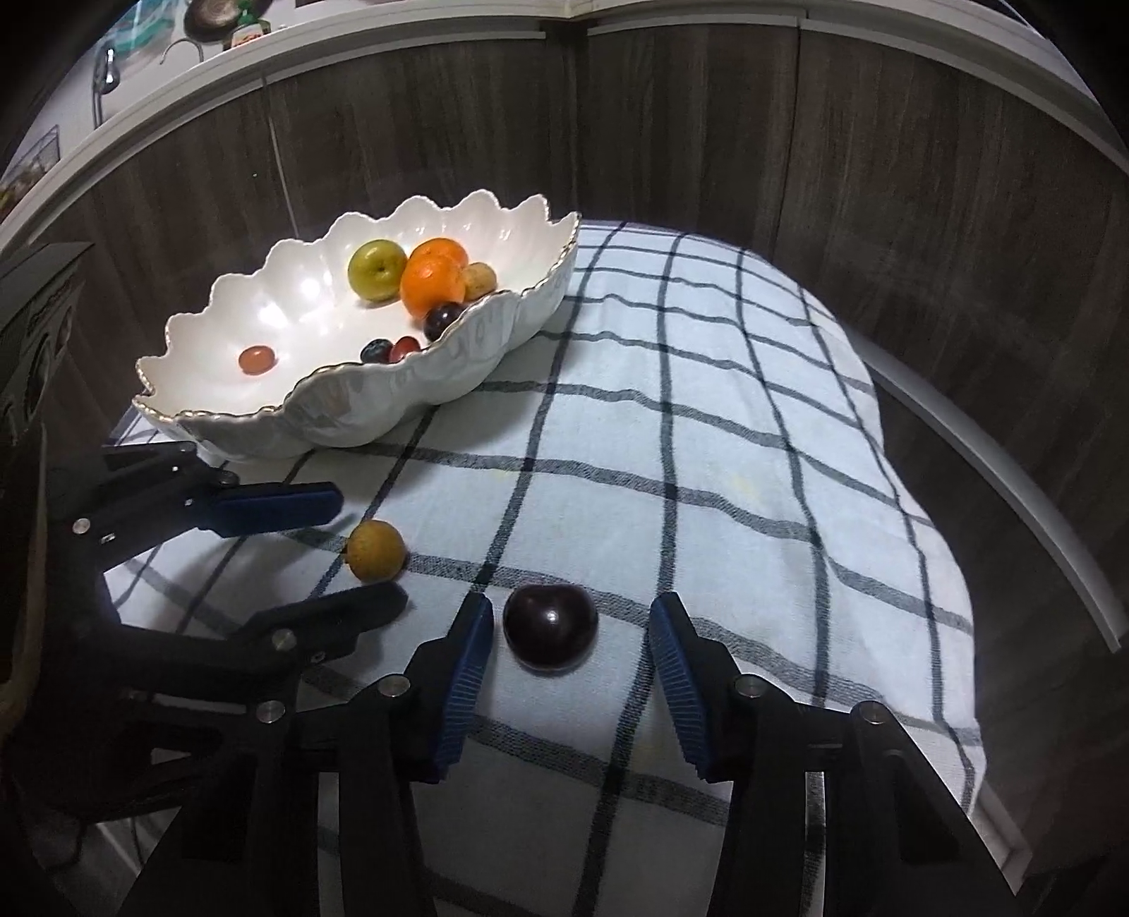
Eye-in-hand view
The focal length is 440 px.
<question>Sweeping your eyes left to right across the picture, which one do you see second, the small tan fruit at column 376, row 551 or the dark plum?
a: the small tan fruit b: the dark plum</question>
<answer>b</answer>
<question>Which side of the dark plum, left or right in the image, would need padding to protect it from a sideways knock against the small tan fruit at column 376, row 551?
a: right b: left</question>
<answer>b</answer>
